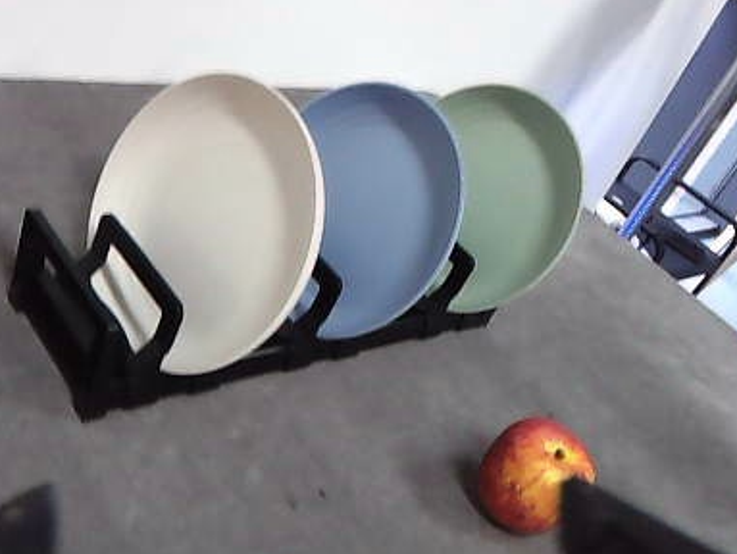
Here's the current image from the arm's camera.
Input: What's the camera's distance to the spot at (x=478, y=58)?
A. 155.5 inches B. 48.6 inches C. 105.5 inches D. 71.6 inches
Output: B
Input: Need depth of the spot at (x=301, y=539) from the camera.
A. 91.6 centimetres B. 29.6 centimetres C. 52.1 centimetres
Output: C
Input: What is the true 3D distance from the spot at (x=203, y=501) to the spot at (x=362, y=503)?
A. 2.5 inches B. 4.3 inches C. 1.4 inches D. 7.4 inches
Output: B
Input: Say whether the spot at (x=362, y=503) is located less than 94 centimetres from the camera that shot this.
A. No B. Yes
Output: B
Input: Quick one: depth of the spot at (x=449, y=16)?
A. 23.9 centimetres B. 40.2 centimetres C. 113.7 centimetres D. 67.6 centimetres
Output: C
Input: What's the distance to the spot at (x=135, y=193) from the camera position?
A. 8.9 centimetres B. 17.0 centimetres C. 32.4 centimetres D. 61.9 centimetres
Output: D
